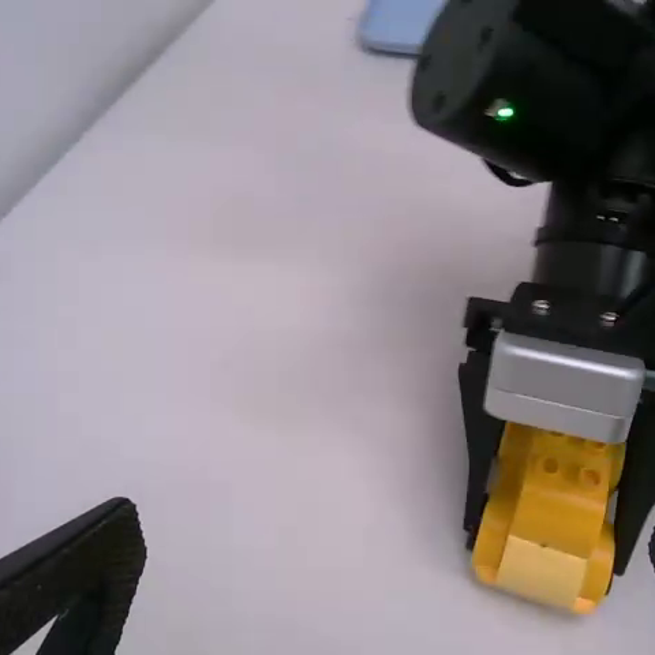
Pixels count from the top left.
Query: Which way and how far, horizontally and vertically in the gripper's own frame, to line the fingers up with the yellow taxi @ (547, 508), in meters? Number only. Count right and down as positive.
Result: 0.061, 0.086
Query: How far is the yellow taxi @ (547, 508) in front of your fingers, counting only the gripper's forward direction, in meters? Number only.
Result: 0.092
